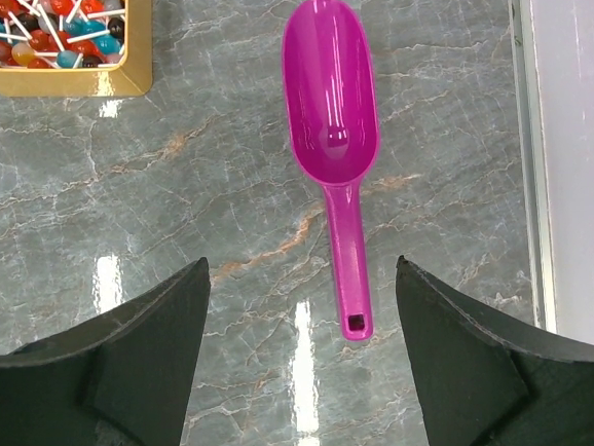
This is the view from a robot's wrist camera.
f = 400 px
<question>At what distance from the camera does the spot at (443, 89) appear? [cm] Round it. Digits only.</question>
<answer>31</answer>
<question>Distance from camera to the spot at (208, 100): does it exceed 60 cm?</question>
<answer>No</answer>
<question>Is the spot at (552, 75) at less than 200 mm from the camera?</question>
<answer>No</answer>
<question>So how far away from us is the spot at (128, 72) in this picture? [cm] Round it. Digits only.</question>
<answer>26</answer>
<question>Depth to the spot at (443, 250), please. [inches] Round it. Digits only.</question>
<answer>12</answer>
